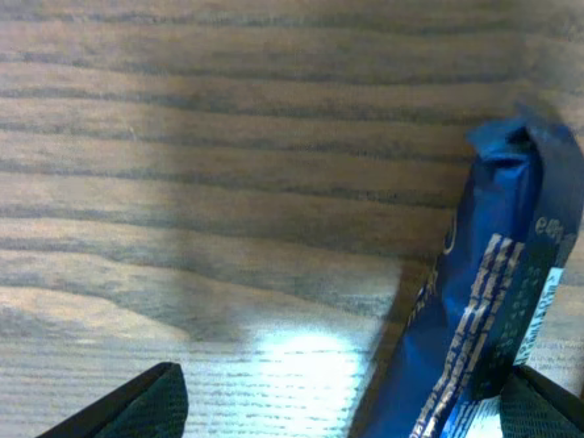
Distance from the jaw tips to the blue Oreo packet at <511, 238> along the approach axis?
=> Estimated 9 mm.
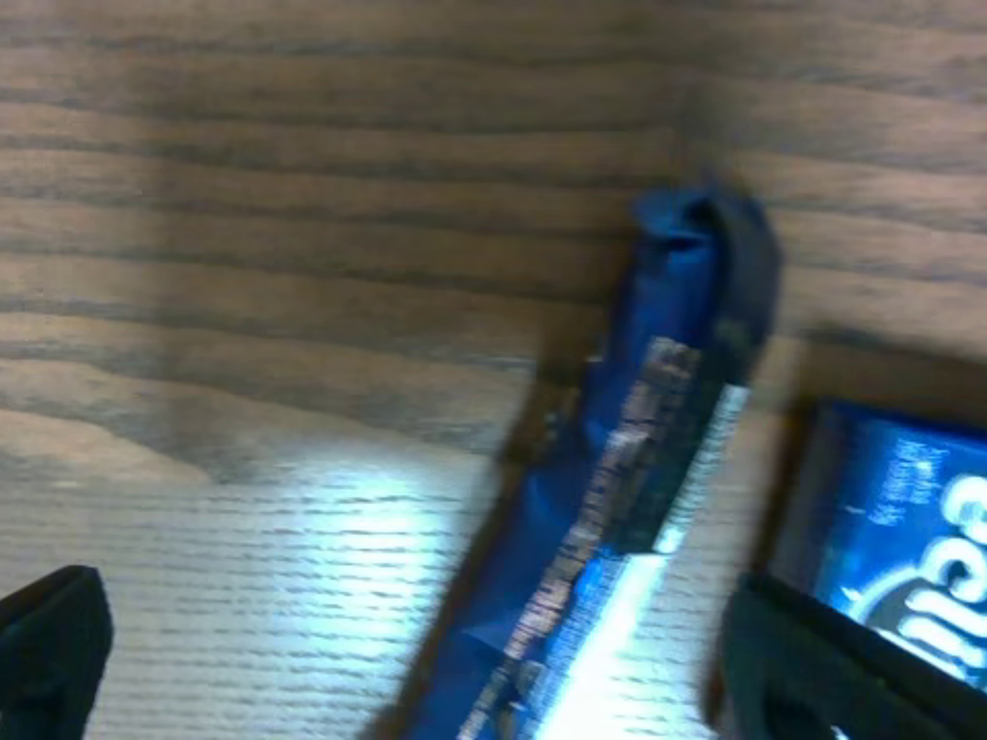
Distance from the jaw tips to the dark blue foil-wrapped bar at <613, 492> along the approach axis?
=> Estimated 17 mm.
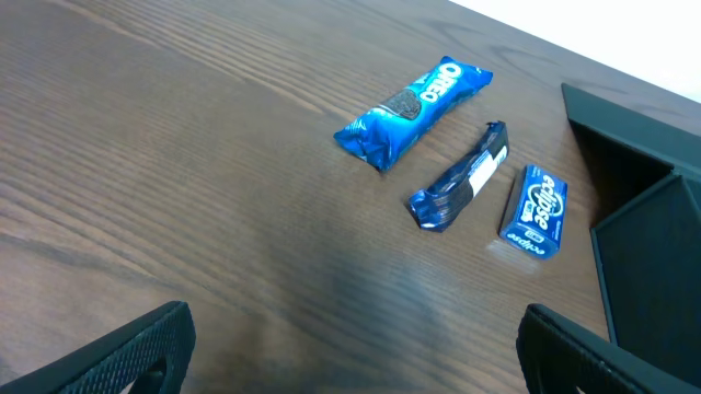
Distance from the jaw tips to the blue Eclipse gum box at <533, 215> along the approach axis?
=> Estimated 164 mm.
